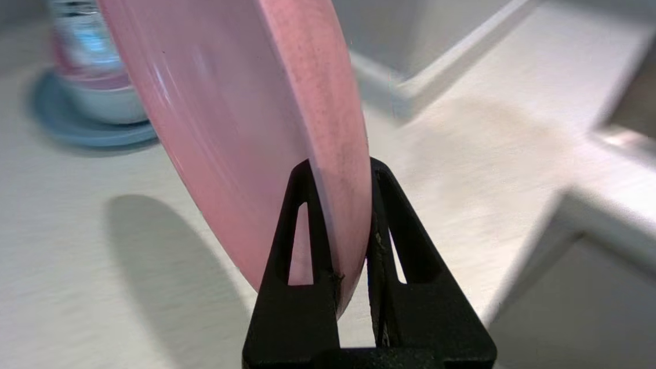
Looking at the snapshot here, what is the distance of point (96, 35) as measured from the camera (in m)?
0.359

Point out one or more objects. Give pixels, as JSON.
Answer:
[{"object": "blue-grey plate", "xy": [82, 129]}, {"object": "pink plate", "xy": [244, 115]}, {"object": "pale countertop", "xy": [30, 272]}]

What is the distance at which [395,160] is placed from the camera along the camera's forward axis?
416 millimetres

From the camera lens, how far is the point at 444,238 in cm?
35.1

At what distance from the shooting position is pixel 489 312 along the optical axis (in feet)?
1.025
